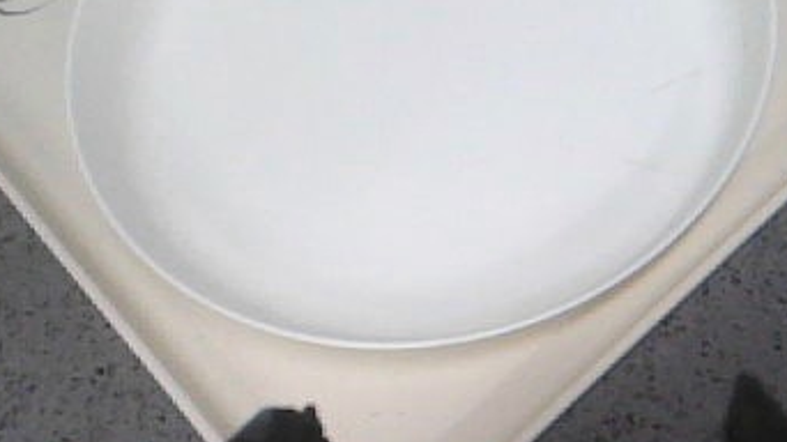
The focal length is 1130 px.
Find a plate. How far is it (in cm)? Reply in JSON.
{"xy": [422, 51], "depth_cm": 31.0}
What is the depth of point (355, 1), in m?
0.32
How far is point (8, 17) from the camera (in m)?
0.33
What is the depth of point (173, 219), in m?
0.29
